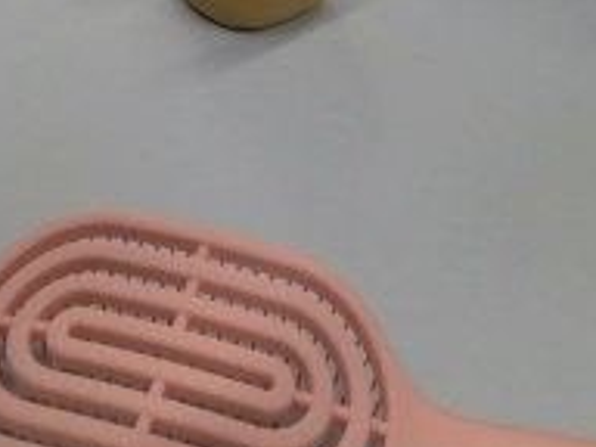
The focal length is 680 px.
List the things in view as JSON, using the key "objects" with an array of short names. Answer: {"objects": ["hairbrush", "rounded base of a partly visible object", "light grey surface"]}
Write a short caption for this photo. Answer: Slotted hairbrush on a pale surface
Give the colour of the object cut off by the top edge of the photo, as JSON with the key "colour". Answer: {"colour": "mustard yellow"}
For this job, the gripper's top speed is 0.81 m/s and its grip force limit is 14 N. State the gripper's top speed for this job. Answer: The gripper's top speed for this job is 0.81 m/s.
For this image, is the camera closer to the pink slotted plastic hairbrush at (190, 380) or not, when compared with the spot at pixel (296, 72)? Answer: yes
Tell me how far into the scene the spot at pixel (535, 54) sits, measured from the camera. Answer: 363 mm
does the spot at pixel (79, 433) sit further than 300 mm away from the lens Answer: no
